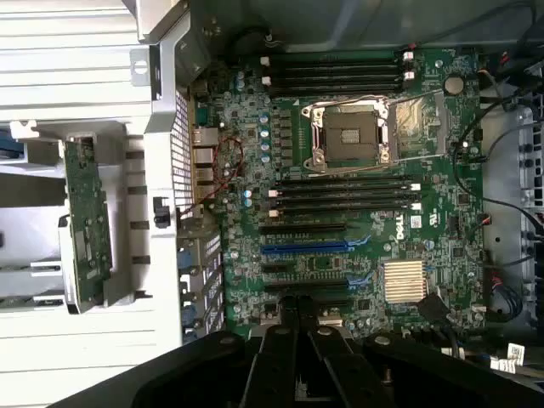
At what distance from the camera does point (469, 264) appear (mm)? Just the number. 362
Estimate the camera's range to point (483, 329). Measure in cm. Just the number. 35.9
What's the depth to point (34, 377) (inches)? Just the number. 14.9
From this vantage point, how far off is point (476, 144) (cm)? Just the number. 35.7
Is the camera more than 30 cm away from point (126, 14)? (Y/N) Y
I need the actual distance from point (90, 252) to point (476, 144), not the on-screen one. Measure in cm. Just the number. 41.2
